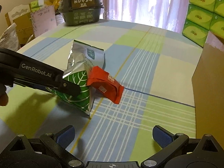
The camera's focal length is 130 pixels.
How far apart, point to point, are the box at (220, 86) and the glossy red wrapper at (107, 86)?
1: 12.2 cm
2: 17.6 cm
2
i wonder if the glossy red wrapper at (107, 86) is wider than 4.7 cm
1: No
2: Yes
1
How long do you think the glossy red wrapper at (107, 86) is?
1: 14.6 cm
2: 7.2 cm
2
Check which of the glossy red wrapper at (107, 86) and the box at (220, 86) is farther from the camera.
1: the glossy red wrapper
2: the box
1
